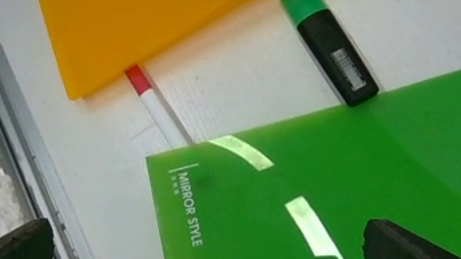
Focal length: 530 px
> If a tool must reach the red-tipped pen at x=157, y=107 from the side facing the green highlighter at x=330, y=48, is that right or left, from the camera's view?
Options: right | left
right
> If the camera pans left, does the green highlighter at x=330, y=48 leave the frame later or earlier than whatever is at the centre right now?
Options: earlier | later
earlier
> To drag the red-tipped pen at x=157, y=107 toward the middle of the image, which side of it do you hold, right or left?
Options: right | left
right
